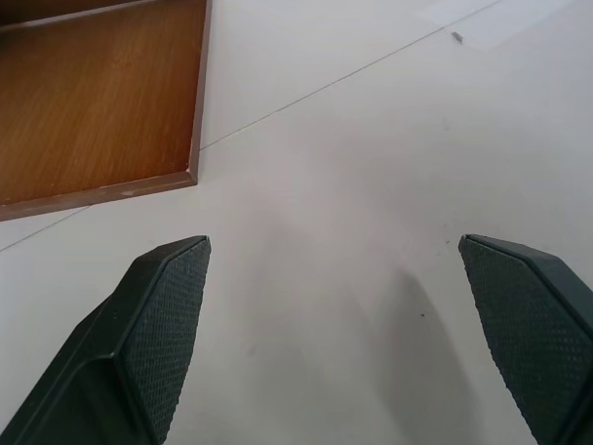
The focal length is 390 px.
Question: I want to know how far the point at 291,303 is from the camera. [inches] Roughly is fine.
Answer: Around 5 in.

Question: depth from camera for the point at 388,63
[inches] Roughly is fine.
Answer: It's about 8 in away.

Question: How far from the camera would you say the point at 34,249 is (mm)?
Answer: Roughly 165 mm.

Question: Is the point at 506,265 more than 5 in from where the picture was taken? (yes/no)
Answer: no

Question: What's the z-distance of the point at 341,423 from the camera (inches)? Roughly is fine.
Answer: Maybe 4 in.

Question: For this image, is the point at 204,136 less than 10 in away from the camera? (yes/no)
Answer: yes

